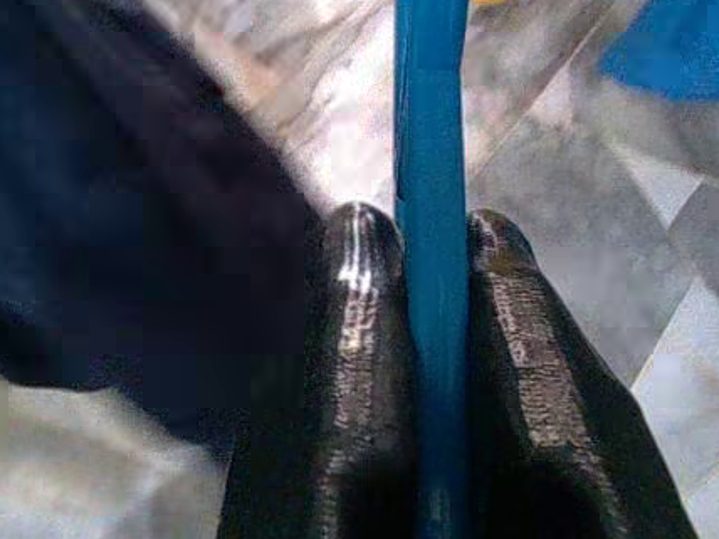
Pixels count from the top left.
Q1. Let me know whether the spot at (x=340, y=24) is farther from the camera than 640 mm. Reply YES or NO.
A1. YES

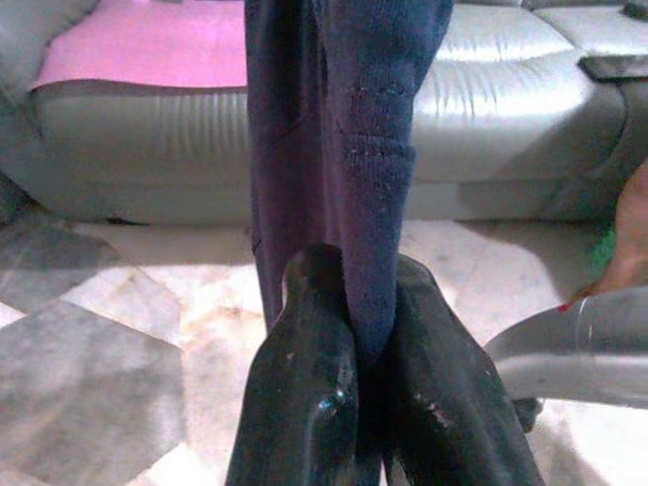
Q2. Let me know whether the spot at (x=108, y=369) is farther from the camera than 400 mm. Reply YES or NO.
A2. YES

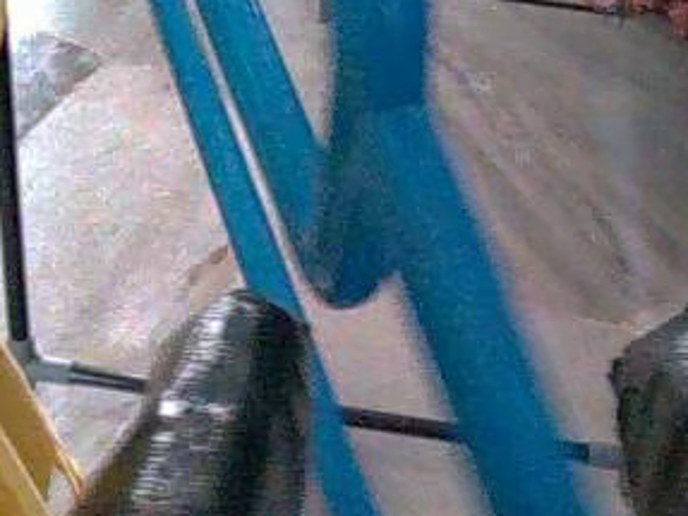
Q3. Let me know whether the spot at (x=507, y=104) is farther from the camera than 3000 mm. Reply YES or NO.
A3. NO

